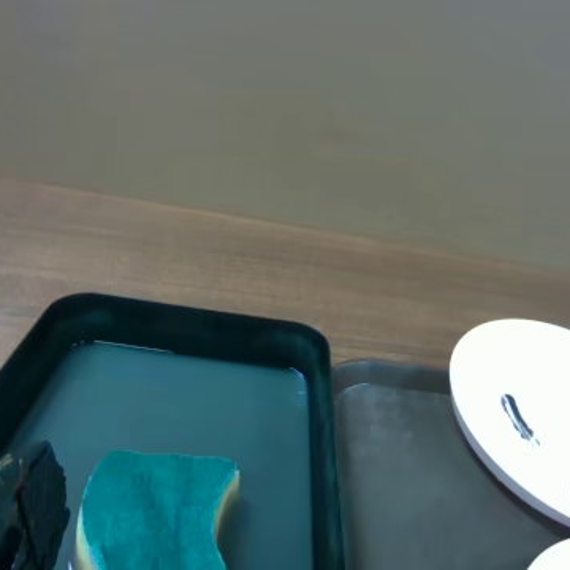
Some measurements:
**Question:** What distance lies between the sponge and the tips of the gripper? (in millimetres)
**Answer:** About 174 mm

**Question:** Is the fingertip distance to the smeared plate at 550,393 shorter than 200 mm?
**Answer:** No

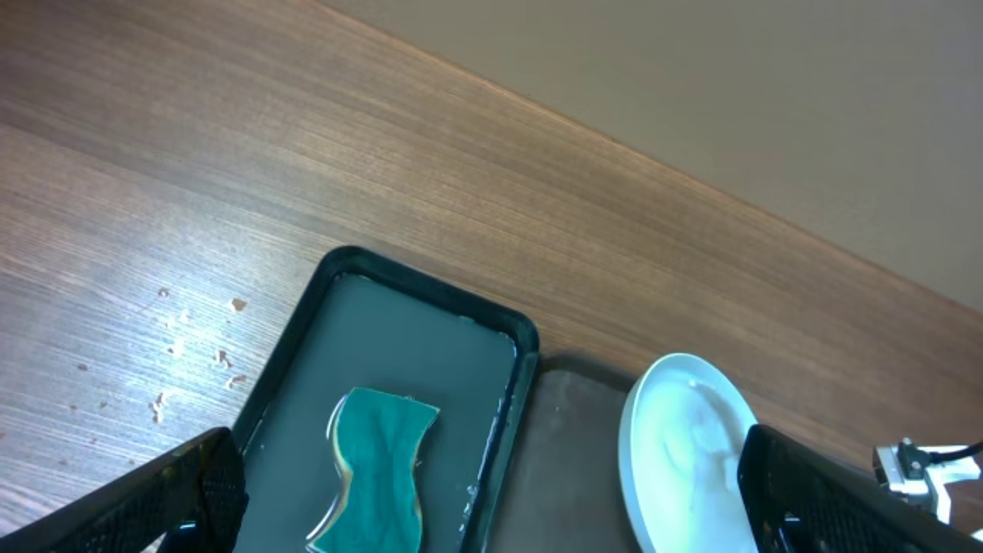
**Question:** What distance lies between the black tray at 393,332 and the tips of the gripper? (in millimetres)
**Answer:** About 330 mm

**Question:** Is the fingertip distance to the green sponge shorter than 200 mm?
**Answer:** No

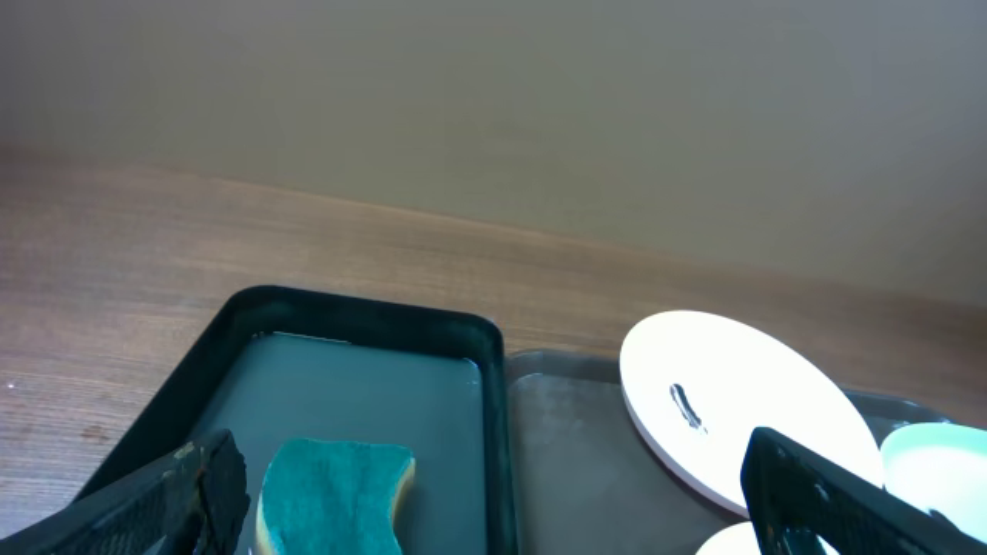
**Question:** What distance lies between the smeared plate at 717,383 and the tips of the gripper? (in millimetres)
**Answer:** About 354 mm

**Question:** Is the fingertip distance to the black tray at 313,364 shorter than 500 mm?
**Answer:** Yes

